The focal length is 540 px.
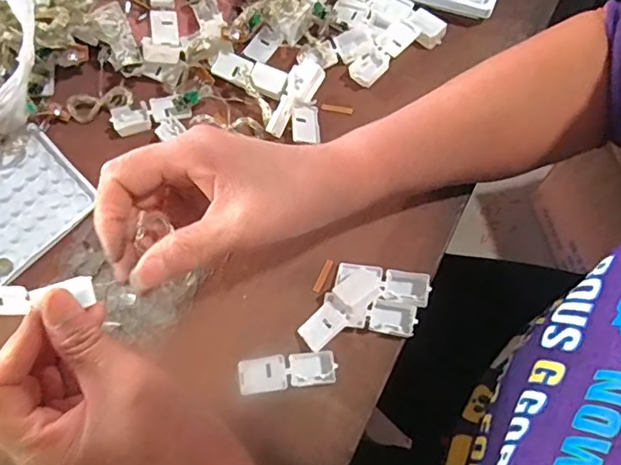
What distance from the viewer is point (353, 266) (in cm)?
33.8

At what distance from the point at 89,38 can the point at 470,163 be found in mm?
291

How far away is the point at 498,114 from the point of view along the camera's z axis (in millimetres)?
309

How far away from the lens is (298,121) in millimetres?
370

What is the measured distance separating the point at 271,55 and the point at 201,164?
7.14 inches

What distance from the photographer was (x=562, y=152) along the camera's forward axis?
342 mm

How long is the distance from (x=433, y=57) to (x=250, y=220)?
22.8cm

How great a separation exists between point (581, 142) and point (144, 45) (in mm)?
302

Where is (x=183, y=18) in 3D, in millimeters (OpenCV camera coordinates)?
(-95, -160, 397)

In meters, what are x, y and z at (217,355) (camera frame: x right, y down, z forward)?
(-0.057, 0.074, 0.326)

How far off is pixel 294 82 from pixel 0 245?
8.97 inches

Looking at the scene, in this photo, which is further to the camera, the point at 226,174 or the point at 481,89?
the point at 481,89

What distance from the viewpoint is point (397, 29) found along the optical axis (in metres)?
0.388

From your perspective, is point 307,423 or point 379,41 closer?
point 307,423

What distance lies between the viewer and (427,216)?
35.0cm

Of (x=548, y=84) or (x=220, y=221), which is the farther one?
(x=548, y=84)

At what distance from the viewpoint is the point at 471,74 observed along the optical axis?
317 mm

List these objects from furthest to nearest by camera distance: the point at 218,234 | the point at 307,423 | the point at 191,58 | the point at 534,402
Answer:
the point at 191,58 > the point at 307,423 > the point at 534,402 > the point at 218,234

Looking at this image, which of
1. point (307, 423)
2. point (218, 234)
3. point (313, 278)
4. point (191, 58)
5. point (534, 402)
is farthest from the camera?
point (191, 58)

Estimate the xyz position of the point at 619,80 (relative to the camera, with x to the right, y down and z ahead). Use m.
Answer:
(0.176, -0.087, 0.315)

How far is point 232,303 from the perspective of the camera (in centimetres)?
33.7

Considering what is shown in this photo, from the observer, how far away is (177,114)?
1.254 ft

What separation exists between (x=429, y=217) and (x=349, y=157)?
0.328 ft
